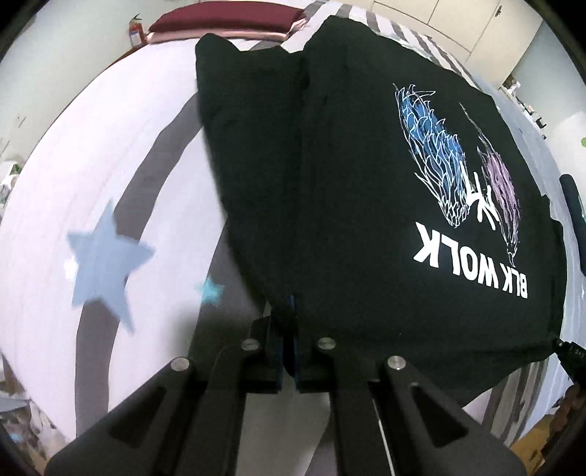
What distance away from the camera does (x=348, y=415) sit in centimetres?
4.4

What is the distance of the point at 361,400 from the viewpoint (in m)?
0.048

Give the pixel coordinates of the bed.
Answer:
(73, 175)

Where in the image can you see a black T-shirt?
(329, 175)

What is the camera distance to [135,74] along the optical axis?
229mm
